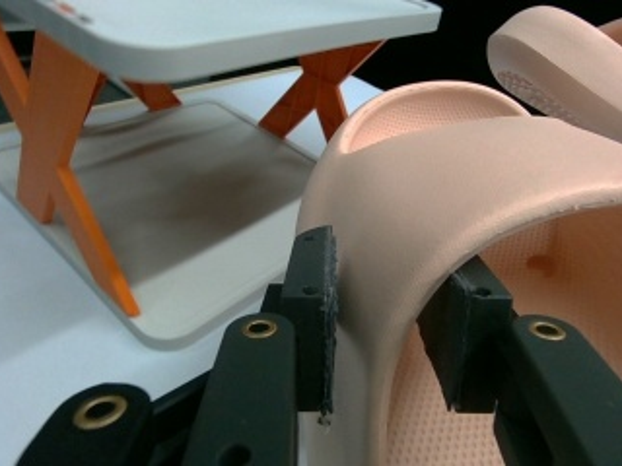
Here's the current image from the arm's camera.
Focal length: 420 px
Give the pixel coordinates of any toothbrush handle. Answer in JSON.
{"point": null}

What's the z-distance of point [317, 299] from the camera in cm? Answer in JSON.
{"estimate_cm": 7.4}

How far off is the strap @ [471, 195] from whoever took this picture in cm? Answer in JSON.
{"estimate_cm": 8.2}

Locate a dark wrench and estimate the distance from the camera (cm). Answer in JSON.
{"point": null, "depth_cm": null}

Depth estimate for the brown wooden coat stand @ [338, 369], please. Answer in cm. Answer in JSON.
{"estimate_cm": null}

